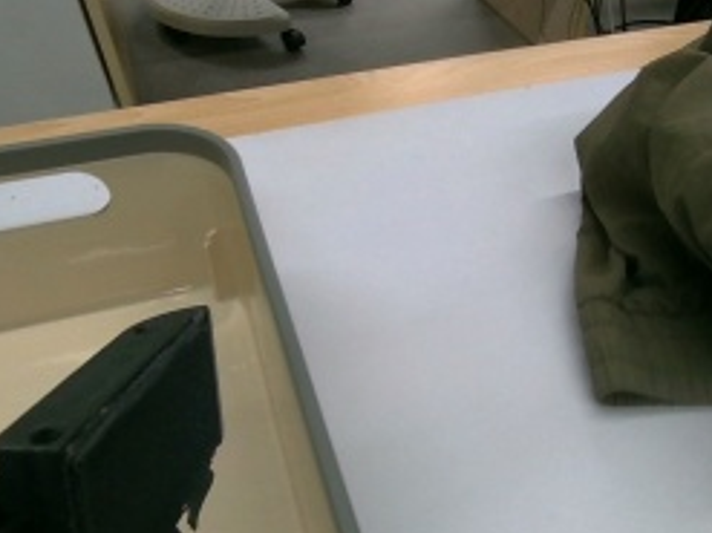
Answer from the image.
Input: What depth does the camera see point [422, 99] at (centimetres)? No need to be exact. Digits only.
Output: 49
Input: Is it point [243, 453] or point [430, 168] that's closer to the camera?
Output: point [243, 453]
Input: Point [572, 231] and point [116, 272]: which is further from the camera?
Output: point [572, 231]
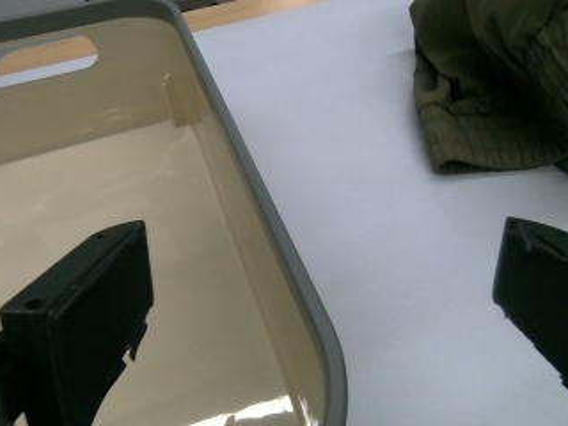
Input: What depth does the camera see point [222, 77] at (centimetres)? No need to be exact. Digits only.
Output: 33
Input: Is it point [217, 299] or point [48, 121] that's closer to the camera?
Output: point [217, 299]
Input: Point [203, 277] and point [457, 362]: which is further from the camera?
Output: point [203, 277]
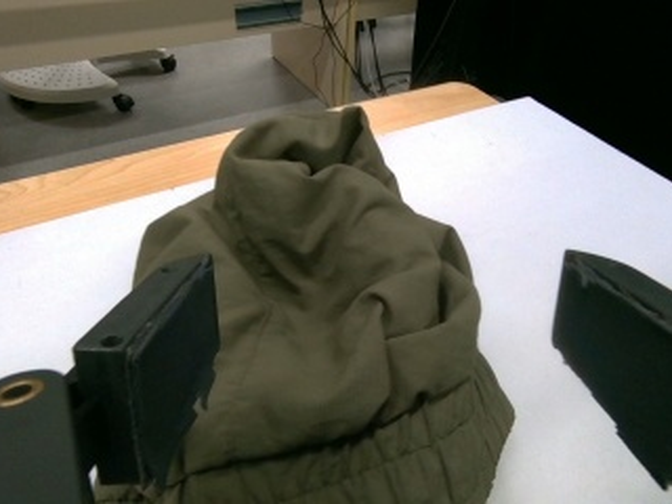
Input: What depth does the camera see point [376, 110] at (centimetres)? No need to be exact. Digits only.
Output: 51
Input: Is it point [316, 274] or point [666, 32] that's closer to the camera?
Output: point [316, 274]
Input: Point [458, 32] and point [89, 114]: which is further from the camera?
Output: point [89, 114]
